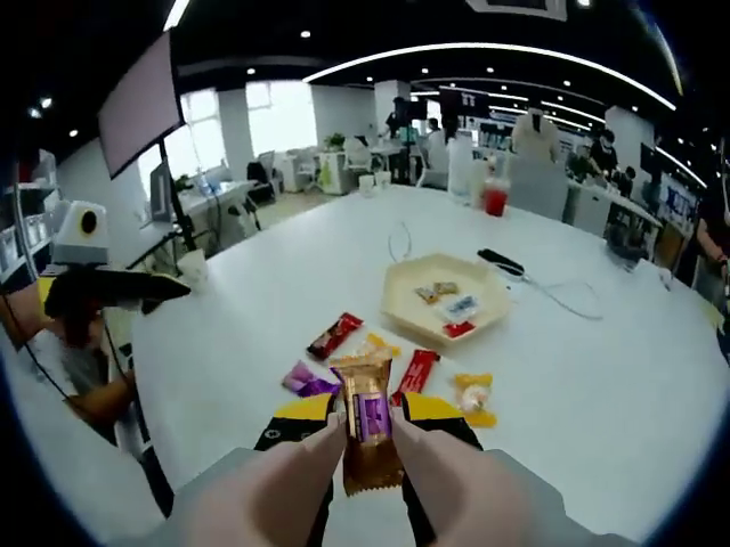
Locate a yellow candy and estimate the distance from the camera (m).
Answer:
(473,394), 0.235 m

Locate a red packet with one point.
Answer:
(416, 370)

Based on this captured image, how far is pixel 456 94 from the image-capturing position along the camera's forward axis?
1.983 m

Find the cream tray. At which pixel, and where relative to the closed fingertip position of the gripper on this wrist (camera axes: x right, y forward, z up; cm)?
(400, 299), offset (4.1, 27.5, 2.7)

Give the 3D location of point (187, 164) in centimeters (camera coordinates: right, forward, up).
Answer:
(-333.3, 308.8, 216.1)

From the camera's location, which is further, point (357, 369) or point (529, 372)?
point (529, 372)

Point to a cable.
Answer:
[549, 293]

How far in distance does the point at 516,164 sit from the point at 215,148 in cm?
482.4

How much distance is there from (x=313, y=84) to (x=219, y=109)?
238.5cm

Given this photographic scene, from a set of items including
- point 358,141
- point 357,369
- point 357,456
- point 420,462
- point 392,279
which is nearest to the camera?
point 420,462

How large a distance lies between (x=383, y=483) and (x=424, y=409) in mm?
49

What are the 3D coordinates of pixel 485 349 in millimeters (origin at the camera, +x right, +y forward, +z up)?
(164, 305, -95)

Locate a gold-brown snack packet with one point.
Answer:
[367,388]

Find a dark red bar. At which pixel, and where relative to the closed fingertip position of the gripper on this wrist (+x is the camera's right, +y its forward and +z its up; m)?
(334, 334), offset (-0.061, 0.208, -0.019)

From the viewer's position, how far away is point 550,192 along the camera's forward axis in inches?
42.79

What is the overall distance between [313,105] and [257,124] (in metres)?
1.546

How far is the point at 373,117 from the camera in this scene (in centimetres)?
596.7

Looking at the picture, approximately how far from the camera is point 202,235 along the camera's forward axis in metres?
3.027

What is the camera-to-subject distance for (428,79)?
4388 mm

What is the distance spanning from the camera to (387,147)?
3447 millimetres

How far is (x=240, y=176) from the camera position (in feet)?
13.298

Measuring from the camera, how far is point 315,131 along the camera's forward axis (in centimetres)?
490.8

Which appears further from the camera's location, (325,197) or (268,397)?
(325,197)
